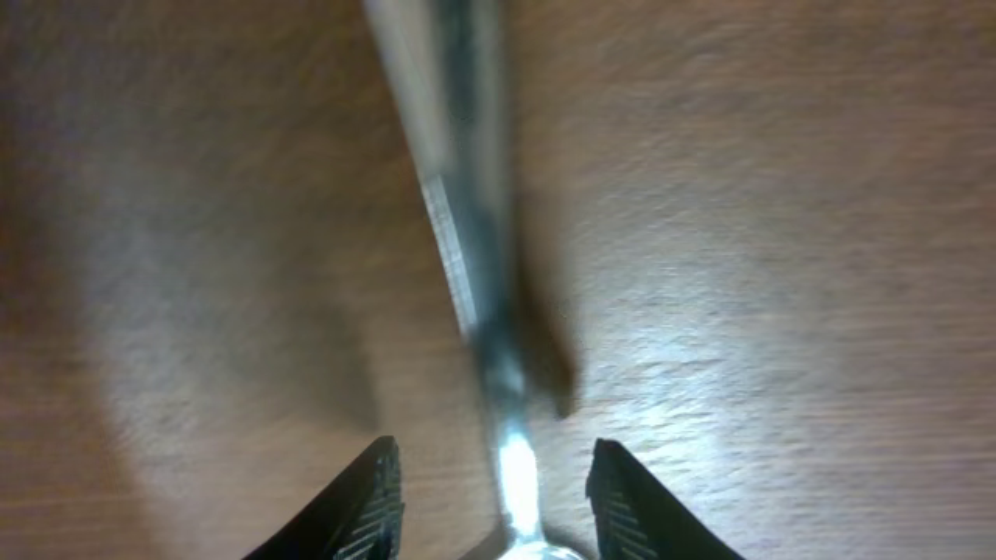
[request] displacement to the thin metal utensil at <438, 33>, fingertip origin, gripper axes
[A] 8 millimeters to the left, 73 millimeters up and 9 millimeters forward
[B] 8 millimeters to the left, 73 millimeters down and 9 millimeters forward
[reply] [A] 8 millimeters to the left, 73 millimeters up and 9 millimeters forward
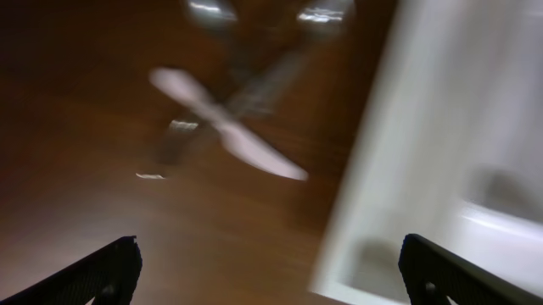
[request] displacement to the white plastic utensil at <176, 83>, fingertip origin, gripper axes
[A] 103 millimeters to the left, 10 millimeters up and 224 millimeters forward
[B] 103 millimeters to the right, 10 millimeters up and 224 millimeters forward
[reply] [A] 103 millimeters to the left, 10 millimeters up and 224 millimeters forward
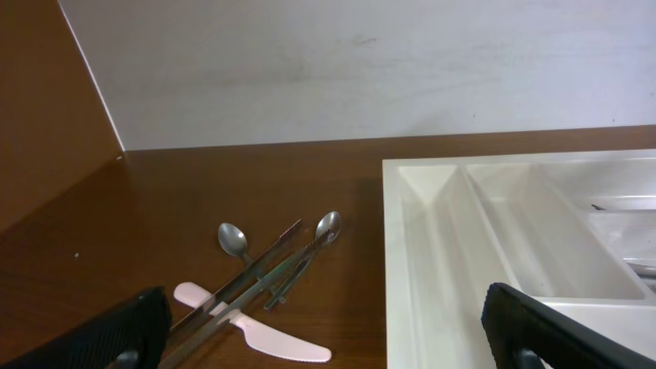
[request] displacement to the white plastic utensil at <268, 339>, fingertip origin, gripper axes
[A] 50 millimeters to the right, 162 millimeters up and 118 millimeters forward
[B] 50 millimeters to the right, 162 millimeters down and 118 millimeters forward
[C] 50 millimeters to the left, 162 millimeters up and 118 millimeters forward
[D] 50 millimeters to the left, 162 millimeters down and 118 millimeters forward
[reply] [D] 50 millimeters to the left, 162 millimeters down and 118 millimeters forward
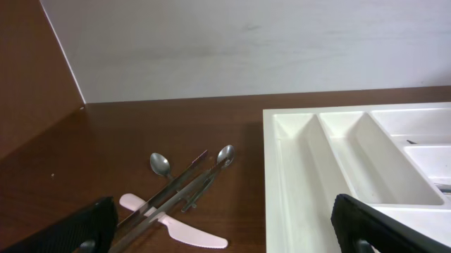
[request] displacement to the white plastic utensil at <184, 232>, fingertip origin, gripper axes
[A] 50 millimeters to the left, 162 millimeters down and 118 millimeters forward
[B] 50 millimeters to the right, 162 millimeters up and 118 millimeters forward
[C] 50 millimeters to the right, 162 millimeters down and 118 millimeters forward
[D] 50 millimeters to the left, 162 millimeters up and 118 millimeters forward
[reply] [A] 50 millimeters to the left, 162 millimeters down and 118 millimeters forward
